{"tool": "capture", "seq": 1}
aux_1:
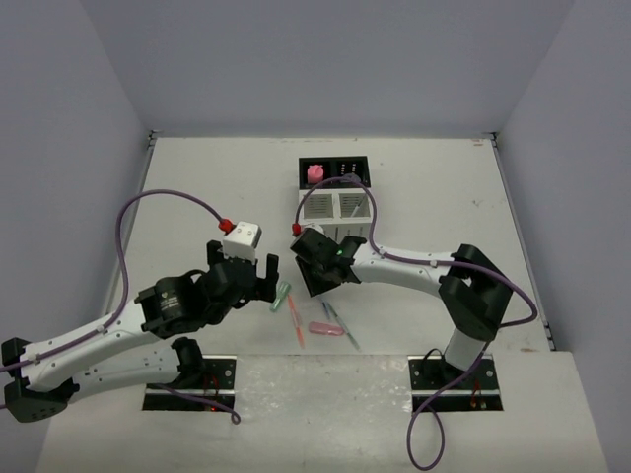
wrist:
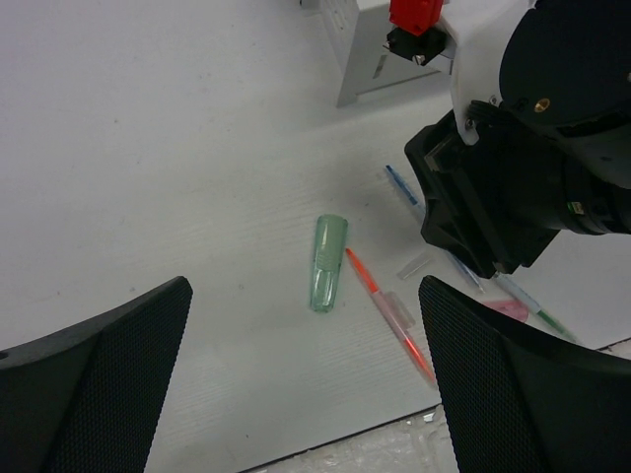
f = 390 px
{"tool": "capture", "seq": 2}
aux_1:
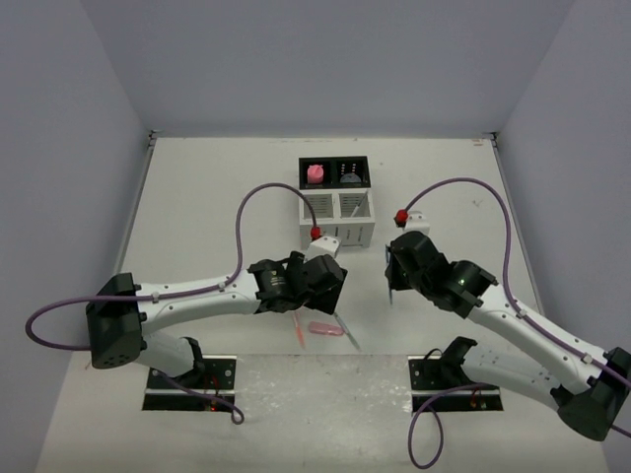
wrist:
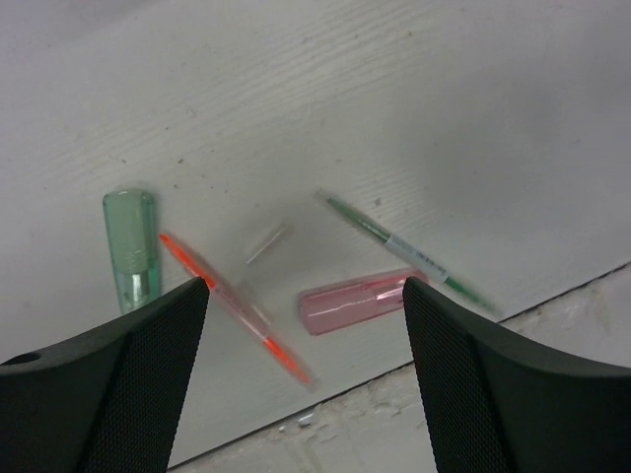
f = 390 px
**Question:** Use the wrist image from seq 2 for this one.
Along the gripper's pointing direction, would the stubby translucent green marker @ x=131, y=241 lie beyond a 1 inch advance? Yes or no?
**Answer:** yes

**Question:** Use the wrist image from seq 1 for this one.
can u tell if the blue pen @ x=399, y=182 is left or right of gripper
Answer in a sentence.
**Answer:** Measured against the claw, the blue pen @ x=399, y=182 lies right.

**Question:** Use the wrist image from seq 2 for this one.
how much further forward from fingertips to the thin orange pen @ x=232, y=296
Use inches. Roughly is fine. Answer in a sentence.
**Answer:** For the fingertips to be even with the thin orange pen @ x=232, y=296, the arm must advance 2 inches.

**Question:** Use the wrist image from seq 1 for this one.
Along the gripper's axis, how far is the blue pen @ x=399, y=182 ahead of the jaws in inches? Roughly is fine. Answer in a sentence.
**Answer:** The fingertips would come level with the blue pen @ x=399, y=182 after a forward move of 8 inches.

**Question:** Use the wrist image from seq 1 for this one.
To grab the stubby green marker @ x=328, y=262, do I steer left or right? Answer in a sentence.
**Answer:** Measured against the claw, the stubby green marker @ x=328, y=262 lies right.

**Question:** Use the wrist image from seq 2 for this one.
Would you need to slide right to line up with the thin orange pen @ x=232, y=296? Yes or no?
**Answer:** no

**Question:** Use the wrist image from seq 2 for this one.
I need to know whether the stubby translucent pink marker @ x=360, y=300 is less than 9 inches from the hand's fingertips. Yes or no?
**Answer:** yes

